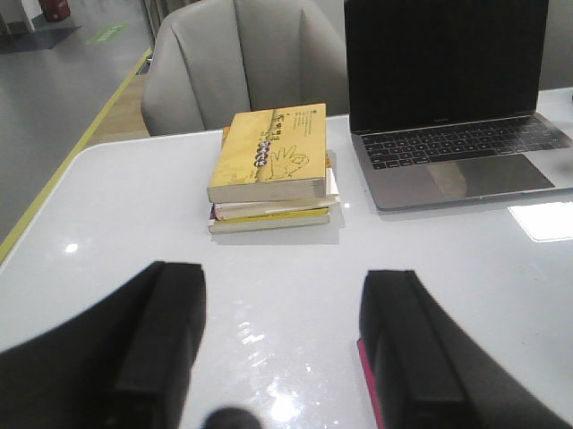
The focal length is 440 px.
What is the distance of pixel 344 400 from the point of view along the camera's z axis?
362mm

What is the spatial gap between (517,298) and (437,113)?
0.36 metres

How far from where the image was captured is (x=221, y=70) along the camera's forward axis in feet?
3.32

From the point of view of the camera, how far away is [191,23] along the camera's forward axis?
972 millimetres

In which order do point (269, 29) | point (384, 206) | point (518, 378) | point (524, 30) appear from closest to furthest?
point (518, 378) → point (384, 206) → point (524, 30) → point (269, 29)

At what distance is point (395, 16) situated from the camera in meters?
0.65

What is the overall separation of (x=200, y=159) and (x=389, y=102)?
318 millimetres

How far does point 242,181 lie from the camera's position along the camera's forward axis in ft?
1.75

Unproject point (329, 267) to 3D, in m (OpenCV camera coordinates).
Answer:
(0.047, 0.081, 0.488)

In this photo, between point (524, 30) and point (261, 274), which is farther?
point (524, 30)

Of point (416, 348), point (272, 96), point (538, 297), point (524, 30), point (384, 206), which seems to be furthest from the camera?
point (272, 96)

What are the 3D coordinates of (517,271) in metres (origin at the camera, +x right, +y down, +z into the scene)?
(0.237, 0.079, 0.456)

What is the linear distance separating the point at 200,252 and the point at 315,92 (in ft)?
1.99

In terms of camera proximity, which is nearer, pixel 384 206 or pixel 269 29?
pixel 384 206

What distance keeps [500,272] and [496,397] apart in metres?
0.43

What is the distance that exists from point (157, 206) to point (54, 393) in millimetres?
579

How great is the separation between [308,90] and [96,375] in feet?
3.29

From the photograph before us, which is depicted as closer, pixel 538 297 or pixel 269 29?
pixel 538 297

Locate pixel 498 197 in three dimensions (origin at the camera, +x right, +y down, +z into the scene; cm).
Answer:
(26.3, 0.4, 55.2)

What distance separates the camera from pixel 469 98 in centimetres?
70.3

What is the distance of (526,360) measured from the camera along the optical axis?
1.230 ft

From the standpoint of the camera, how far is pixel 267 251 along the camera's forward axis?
52.0cm

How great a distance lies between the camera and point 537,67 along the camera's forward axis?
686 mm
